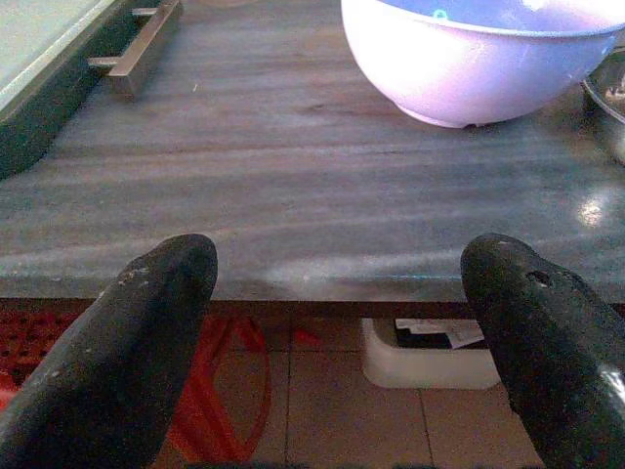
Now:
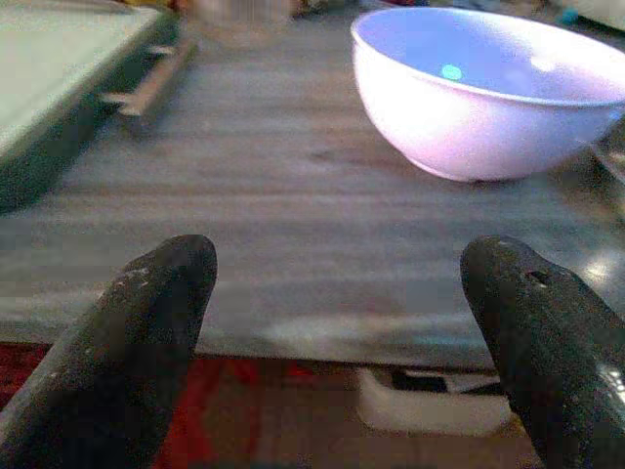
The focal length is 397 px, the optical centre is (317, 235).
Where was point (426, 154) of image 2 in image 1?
[417, 102]
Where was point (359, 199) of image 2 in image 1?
[352, 149]
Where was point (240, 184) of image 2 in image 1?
[233, 140]
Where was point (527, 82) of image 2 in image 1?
[520, 23]
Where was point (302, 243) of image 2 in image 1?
[296, 193]
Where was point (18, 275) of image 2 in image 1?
[21, 234]
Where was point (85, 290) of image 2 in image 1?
[87, 246]
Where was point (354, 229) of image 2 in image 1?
[347, 177]
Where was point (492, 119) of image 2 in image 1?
[481, 56]
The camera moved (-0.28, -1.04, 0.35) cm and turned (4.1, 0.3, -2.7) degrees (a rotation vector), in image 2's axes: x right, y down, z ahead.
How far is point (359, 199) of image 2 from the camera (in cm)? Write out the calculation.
In image 1: (352, 149)
Lens distortion: small
Corrected for the turn = (352, 149) rotated by (-4.1, -0.3, 2.7) degrees = (353, 180)
Parallax in y = 180 - 199 = -19 px
Pixels from centre = 180 - 235 = -55 px
Depth = (focal length · move down - pixels from centre · move ahead) / parallax = (397 · (-1.04) - (-55) · 0.35) / (-19) = (-412.88 - (-19.25)) / (-19) = -393.63 / (-19) = 20.7 cm
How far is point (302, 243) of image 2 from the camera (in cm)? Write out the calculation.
In image 1: (296, 193)
Lens distortion: small
Corrected for the turn = (296, 193) rotated by (-4.1, -0.3, 2.7) degrees = (295, 221)
Parallax in y = 221 - 243 = -22 px
Pixels from centre = 221 - 235 = -14 px
Depth = (focal length · move down - pixels from centre · move ahead) / parallax = (397 · (-1.04) - (-14) · 0.35) / (-22) = (-412.88 - (-4.9)) / (-22) = -407.98 / (-22) = 18.5 cm
